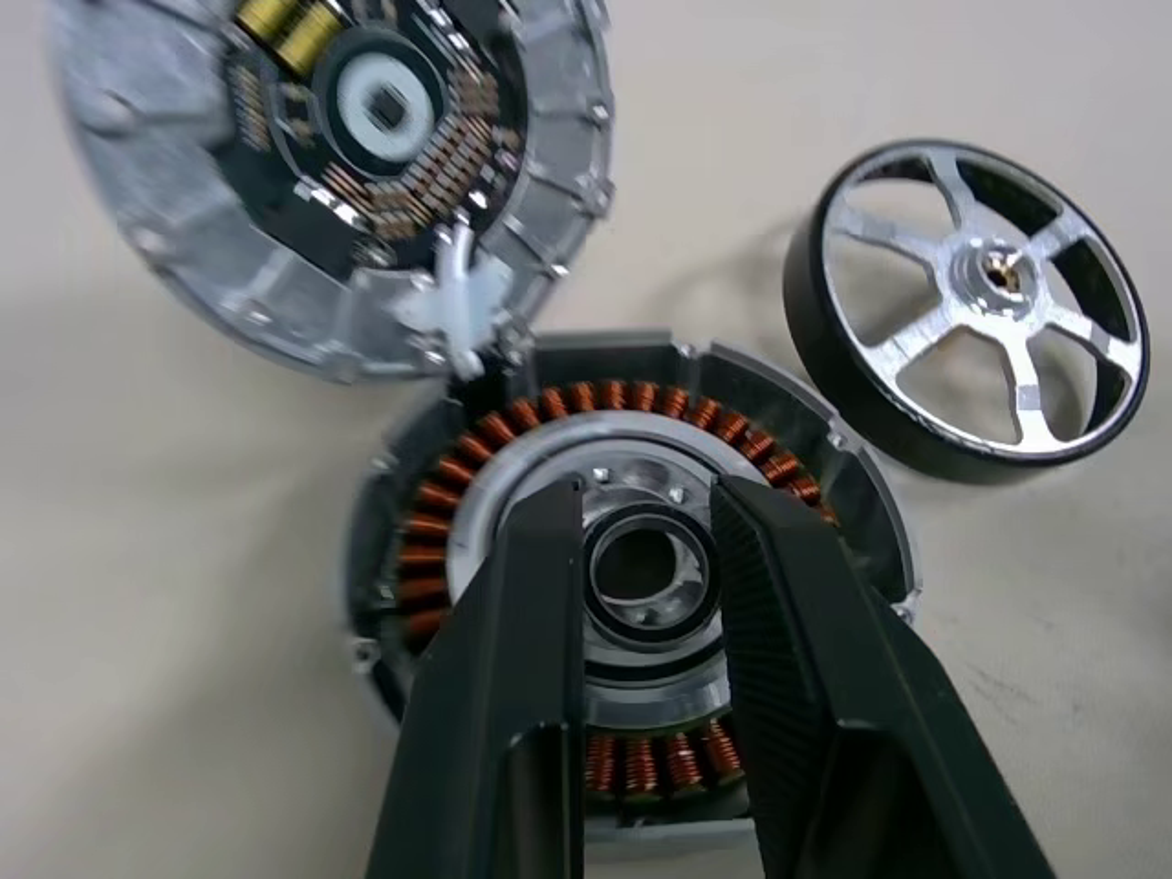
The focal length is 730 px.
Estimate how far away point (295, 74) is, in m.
0.114
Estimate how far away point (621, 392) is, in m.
0.145
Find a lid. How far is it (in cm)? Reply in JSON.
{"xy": [363, 182], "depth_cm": 12.5}
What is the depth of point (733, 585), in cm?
9.0
